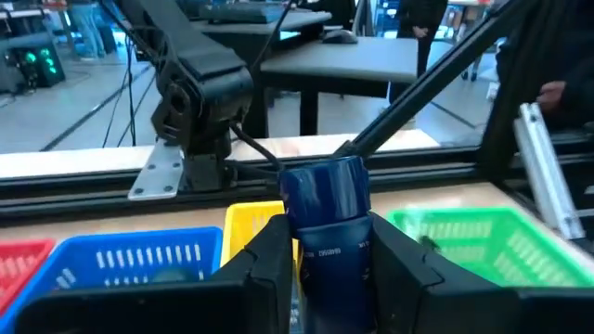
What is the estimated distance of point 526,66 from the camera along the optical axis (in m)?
0.322

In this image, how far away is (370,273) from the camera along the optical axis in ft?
0.285

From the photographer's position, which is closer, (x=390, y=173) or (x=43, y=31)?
(x=390, y=173)

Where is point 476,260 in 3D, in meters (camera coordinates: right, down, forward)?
(0.153, 0.077, 0.258)

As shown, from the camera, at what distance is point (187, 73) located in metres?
0.266

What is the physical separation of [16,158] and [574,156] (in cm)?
79.6

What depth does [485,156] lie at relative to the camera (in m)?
0.385

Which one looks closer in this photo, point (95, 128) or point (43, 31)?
point (95, 128)

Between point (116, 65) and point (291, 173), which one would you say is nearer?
point (291, 173)

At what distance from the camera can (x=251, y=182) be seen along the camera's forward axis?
0.351 metres

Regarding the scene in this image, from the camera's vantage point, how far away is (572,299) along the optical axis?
35mm

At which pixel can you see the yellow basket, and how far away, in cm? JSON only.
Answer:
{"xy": [248, 221], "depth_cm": 24.6}

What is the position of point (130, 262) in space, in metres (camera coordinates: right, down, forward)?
(-0.124, 0.067, 0.218)

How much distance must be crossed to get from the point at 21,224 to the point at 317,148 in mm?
362

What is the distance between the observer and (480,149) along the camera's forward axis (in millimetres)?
392

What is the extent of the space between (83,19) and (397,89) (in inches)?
156.26

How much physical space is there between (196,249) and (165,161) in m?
0.201

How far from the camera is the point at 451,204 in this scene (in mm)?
346
